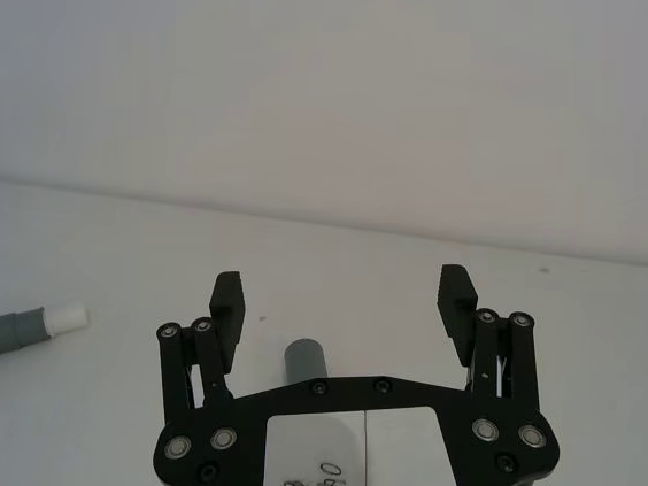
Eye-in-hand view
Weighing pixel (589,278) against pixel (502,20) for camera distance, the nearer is pixel (502,20).
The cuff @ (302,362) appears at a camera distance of 28.4 cm.
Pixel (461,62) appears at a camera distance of 36.7 cm.
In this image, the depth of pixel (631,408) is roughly 30.3 cm.
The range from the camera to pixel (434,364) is 32.6 cm.
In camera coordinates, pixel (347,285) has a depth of 39.4 cm.
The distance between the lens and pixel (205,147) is 45.3 cm.
